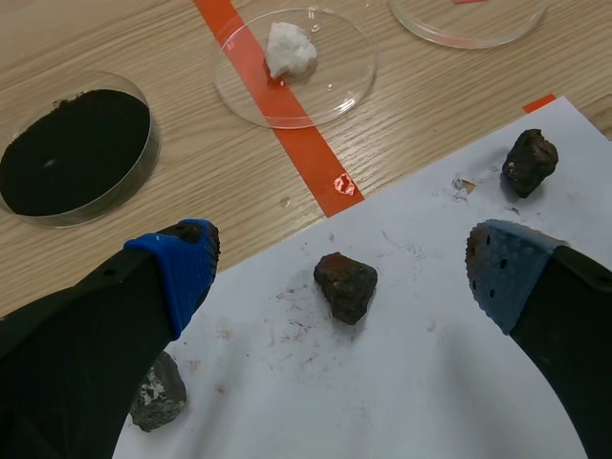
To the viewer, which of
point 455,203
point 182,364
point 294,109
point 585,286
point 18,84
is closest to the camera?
point 585,286

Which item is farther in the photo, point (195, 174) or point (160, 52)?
point (160, 52)

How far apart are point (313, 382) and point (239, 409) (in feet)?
0.098

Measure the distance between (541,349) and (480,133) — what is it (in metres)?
0.127

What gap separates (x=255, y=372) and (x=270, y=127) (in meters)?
0.120

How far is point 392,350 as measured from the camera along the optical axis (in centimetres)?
14.8

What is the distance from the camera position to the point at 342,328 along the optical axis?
15.3 centimetres

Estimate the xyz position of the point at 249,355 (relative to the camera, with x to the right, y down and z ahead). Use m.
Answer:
(-0.024, 0.048, 0.151)

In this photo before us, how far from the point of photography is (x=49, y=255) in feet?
0.574

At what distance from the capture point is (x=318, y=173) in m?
0.183

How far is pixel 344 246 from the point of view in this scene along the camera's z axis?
167 mm

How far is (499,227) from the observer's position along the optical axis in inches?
3.91

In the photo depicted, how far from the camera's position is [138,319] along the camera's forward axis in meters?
0.085

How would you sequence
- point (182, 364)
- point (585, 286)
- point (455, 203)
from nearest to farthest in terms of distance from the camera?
point (585, 286)
point (182, 364)
point (455, 203)

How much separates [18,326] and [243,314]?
10.1cm

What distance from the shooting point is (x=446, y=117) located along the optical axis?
0.628 ft

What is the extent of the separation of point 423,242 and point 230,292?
0.086 m

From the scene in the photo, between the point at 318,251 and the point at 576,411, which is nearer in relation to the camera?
the point at 576,411

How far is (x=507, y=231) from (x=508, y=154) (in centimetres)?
9.2

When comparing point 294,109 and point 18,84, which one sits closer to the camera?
point 294,109

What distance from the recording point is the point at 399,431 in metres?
0.137

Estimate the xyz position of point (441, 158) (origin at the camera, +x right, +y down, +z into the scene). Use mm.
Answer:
(64, -38, 182)

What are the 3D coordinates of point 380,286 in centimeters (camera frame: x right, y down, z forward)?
(3.0, 2.1, 15.9)
